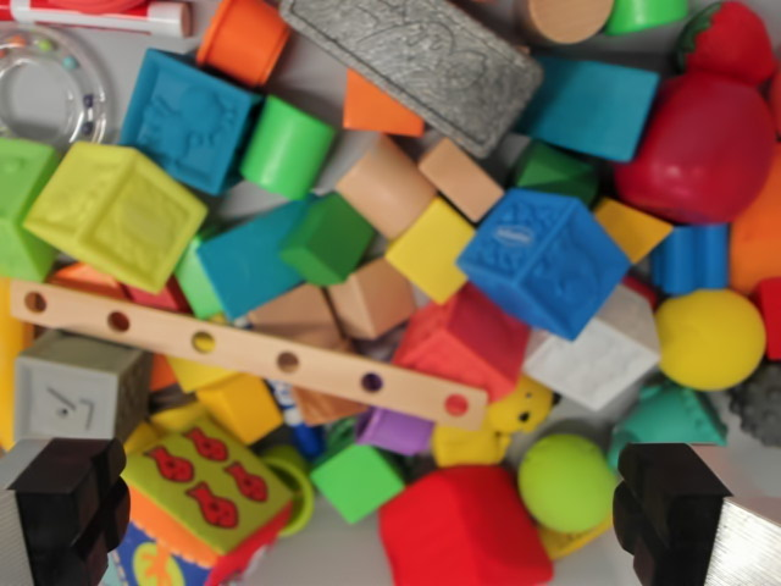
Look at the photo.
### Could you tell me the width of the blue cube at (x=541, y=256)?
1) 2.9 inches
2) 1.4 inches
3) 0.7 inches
1) 2.9 inches

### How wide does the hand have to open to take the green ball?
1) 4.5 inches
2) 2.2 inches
2) 2.2 inches

